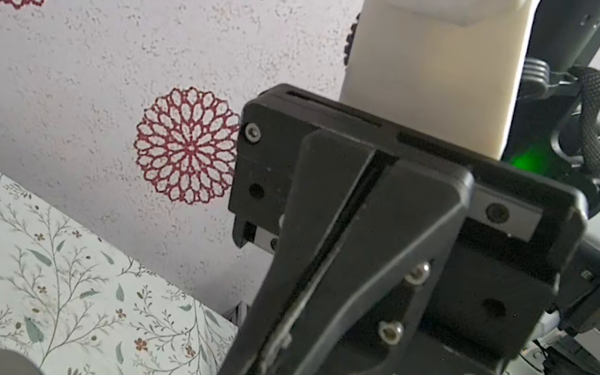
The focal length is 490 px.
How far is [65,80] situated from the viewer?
2.157ft

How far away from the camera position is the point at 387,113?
163 mm

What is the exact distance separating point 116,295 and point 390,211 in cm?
55.9

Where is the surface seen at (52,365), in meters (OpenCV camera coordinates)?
(-0.251, 0.169, 0.462)

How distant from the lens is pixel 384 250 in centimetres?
12.4

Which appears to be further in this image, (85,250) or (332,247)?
(85,250)

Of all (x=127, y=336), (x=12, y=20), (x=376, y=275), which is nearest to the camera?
(x=376, y=275)

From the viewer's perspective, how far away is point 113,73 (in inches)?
26.07

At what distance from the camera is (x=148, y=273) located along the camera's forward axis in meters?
0.69

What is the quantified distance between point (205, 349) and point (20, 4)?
514mm

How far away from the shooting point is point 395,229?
127 mm

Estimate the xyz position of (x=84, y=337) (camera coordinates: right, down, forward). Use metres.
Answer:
(-0.243, 0.158, 0.519)

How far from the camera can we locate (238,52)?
26.40 inches

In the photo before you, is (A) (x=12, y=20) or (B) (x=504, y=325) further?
(A) (x=12, y=20)

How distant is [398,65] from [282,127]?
0.04 m

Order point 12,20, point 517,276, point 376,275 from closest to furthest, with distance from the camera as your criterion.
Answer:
point 376,275 < point 517,276 < point 12,20

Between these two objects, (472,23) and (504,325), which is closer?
(472,23)

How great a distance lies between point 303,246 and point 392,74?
0.198 feet

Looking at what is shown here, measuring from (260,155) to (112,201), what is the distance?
0.63 meters

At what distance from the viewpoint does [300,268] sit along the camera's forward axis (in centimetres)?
12.0

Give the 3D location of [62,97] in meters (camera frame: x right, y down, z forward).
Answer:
(-0.350, -0.123, 0.665)

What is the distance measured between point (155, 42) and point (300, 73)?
0.21 metres

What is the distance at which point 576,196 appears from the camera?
5.89 inches
